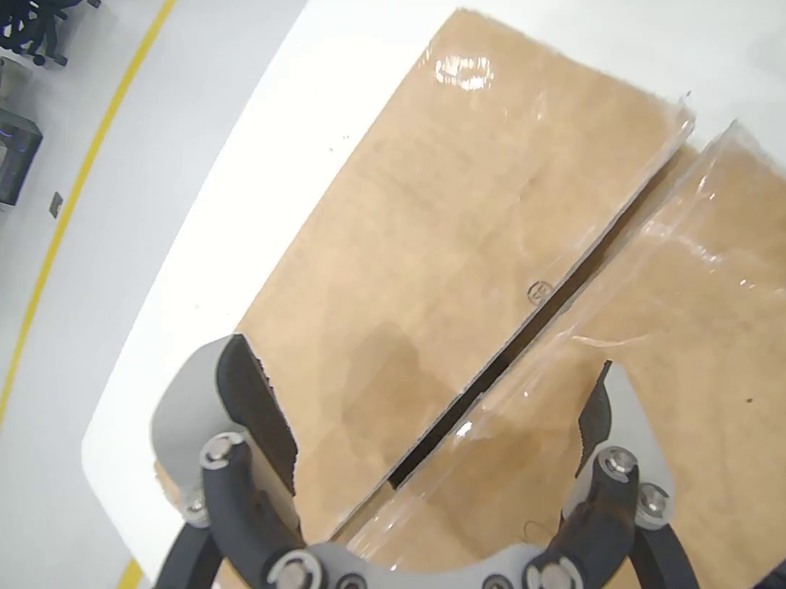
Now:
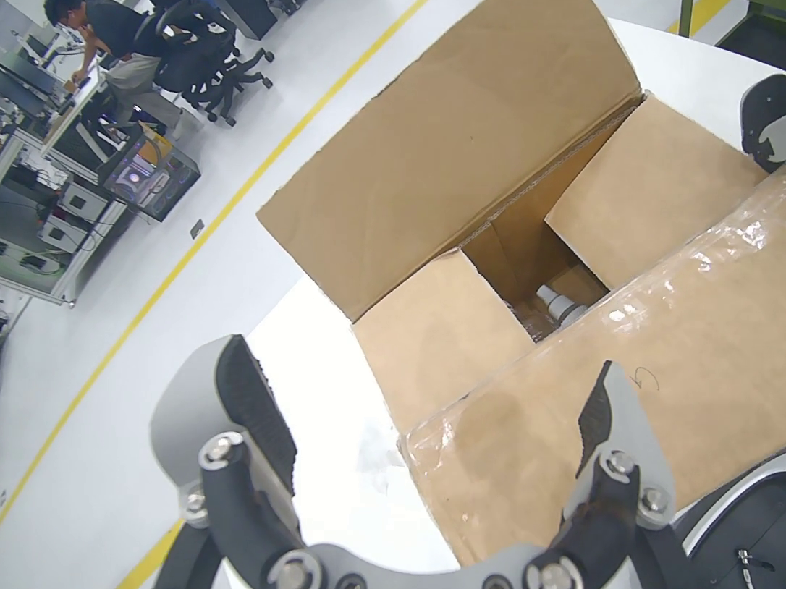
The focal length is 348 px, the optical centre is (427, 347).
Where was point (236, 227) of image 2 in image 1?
[101, 194]
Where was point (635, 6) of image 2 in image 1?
out of view
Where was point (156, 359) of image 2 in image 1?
[62, 369]
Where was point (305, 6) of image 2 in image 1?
out of view
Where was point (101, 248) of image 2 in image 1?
out of view
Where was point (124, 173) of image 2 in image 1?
out of view
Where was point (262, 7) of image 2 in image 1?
out of view
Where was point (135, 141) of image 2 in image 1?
out of view
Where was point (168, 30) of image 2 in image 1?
out of view
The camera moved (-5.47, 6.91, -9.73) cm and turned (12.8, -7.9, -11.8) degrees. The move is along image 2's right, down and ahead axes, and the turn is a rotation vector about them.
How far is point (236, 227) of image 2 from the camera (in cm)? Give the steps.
Match in image 1: (101, 194)
Lens distortion: too large to triangulate
Depth ≈ 188.0 cm
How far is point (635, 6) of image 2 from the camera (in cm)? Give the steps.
Match in image 1: out of view, so can't triangulate
Depth ≈ 124.1 cm
